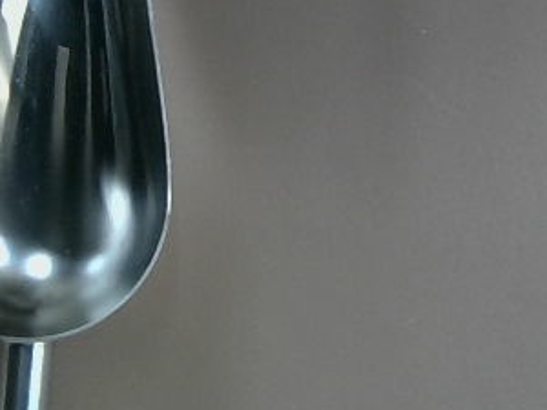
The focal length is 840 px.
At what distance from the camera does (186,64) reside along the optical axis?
329mm

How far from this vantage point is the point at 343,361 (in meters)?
0.332

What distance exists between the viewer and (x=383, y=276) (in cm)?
32.9

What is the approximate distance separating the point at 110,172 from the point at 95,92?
1.19 inches

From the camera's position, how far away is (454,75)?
1.062ft

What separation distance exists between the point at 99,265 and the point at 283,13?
119 millimetres

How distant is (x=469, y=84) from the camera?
32.4 centimetres

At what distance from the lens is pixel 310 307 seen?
331 millimetres

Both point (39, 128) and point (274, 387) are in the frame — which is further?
point (274, 387)

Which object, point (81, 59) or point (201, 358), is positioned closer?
point (81, 59)

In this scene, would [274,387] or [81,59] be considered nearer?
[81,59]

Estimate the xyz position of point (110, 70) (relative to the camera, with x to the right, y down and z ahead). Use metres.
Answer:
(-0.060, -0.050, 0.313)

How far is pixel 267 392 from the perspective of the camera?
1.096 feet

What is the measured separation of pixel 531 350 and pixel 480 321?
0.075ft

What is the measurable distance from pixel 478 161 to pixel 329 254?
0.224 ft

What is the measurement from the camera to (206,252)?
1.090 ft

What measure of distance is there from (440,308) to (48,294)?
5.84 inches

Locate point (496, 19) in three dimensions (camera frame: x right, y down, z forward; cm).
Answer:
(8.6, -7.2, 32.2)

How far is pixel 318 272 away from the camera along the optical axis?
330mm

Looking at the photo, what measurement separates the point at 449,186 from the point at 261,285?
0.083 meters

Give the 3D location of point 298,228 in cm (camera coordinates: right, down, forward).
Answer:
(1.0, 0.9, 33.0)
